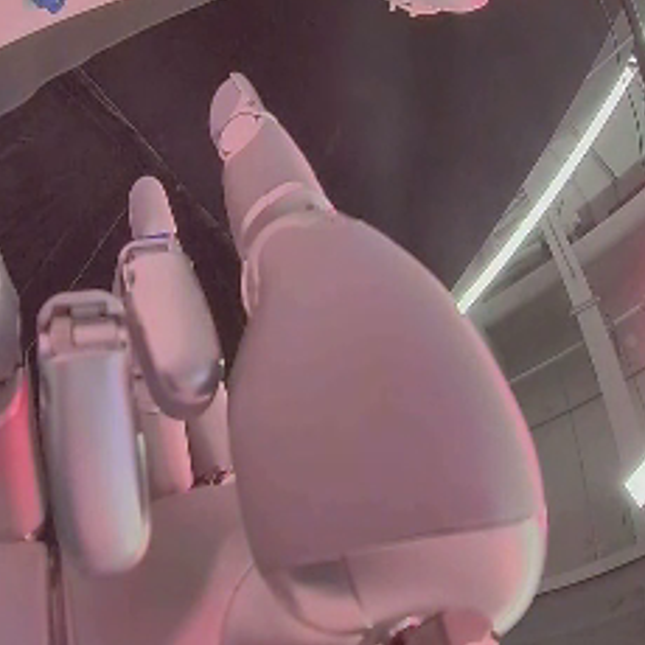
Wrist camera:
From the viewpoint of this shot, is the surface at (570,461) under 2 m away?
No.
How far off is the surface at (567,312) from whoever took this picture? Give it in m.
Approximately 2.61 m.
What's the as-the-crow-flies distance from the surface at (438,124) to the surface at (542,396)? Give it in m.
Approximately 2.27 m.
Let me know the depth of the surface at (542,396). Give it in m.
Approximately 2.73 m.
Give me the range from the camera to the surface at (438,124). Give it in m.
Approximately 1.17 m.
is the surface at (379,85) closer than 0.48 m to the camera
No.
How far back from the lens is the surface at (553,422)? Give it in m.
Approximately 2.68 m.
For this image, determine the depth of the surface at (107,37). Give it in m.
Approximately 0.33 m.
